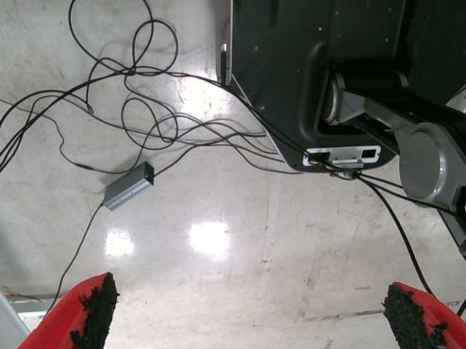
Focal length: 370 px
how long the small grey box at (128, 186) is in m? 0.23 meters
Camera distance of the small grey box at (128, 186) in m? 1.32 meters
